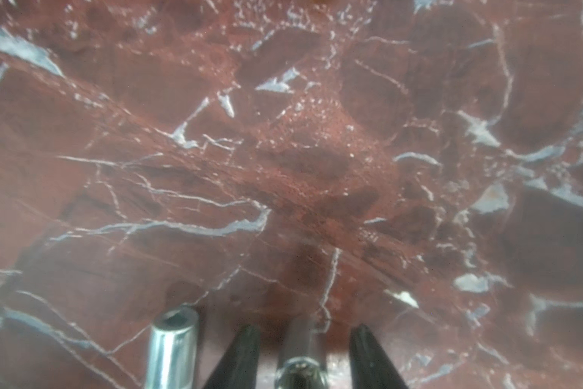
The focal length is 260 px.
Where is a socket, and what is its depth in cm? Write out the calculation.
Location: (302, 380)
Endpoints: (277, 366), (326, 362)
Apparent size = √((326 − 277)² + (366 − 362)²) = 49 px
Physical size ≈ 1.6 cm
Distance = focal length × physical size ÷ apparent size = 260 × 1.6 ÷ 49 = 8.5 cm
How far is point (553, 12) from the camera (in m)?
0.09
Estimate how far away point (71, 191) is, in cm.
10.6
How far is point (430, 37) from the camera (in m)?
0.10
